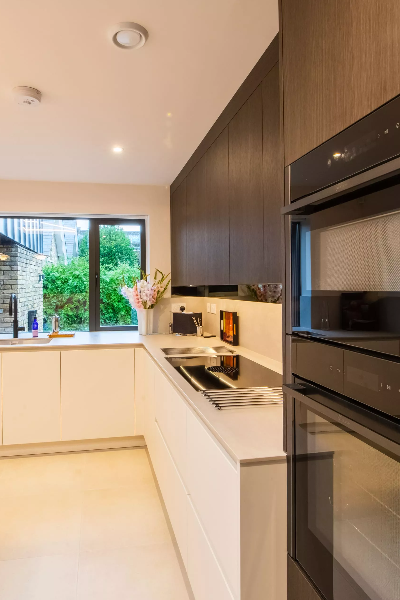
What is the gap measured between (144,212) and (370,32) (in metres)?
3.34

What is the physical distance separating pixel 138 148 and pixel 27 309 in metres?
2.00

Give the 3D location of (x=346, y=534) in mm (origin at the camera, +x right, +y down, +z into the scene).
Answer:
(303, 488, 976)

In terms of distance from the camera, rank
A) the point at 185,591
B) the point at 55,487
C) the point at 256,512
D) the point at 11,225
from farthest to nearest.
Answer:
the point at 11,225 > the point at 55,487 > the point at 185,591 > the point at 256,512

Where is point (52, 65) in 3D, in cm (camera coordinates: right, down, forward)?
(-64, -102, 173)

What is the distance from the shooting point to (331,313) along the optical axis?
38.4 inches

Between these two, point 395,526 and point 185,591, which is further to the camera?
point 185,591

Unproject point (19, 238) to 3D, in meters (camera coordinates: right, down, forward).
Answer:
(-1.75, -0.60, 3.95)

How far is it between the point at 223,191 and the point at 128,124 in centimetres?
71

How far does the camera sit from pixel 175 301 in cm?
398

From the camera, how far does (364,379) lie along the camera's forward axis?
0.88 metres

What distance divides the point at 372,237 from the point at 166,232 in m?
3.32

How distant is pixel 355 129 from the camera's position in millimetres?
839

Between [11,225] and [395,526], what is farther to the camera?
[11,225]

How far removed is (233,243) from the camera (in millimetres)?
2176

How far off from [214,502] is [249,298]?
1.32 meters

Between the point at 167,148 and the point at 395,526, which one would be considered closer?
the point at 395,526

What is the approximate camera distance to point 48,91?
6.49 ft

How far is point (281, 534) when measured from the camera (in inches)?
49.2

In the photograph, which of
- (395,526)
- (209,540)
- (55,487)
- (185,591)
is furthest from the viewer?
(55,487)

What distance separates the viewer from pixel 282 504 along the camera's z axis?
1.23 m

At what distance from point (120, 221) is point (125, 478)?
2.28 m

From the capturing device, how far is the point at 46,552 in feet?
7.22
